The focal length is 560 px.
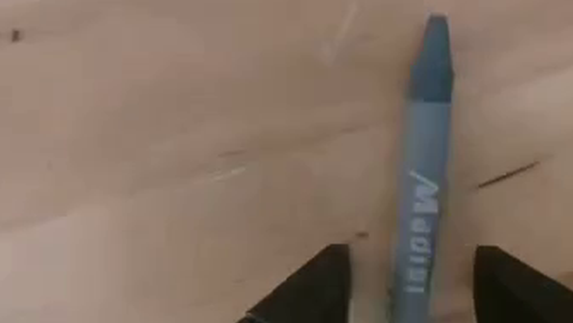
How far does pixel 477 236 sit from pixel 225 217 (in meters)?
0.048

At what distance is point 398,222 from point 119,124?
5.6 cm

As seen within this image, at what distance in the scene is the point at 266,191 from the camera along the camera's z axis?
10.7 cm

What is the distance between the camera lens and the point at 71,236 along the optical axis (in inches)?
4.53

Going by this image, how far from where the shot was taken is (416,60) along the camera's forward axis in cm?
9.9

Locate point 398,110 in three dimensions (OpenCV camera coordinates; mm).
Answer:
(21, -9, 101)

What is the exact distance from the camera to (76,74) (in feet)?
0.358

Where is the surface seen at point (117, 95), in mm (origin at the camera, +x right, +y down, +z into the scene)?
(-31, -12, 109)

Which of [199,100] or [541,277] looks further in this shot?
[199,100]

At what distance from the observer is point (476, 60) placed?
0.097 m

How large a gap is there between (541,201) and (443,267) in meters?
0.022

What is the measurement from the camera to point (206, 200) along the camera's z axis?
10.9cm

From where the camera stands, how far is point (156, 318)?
115 mm

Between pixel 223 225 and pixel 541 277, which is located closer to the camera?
pixel 541 277

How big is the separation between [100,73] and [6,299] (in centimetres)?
5.1

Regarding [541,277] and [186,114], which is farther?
[186,114]

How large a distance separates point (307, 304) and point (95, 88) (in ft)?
0.195

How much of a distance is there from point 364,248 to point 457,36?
4.3 cm

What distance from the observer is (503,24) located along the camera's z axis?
0.312ft

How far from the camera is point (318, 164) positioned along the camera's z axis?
0.105 meters

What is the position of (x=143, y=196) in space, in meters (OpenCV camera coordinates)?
(-0.027, 0.007, 0.111)
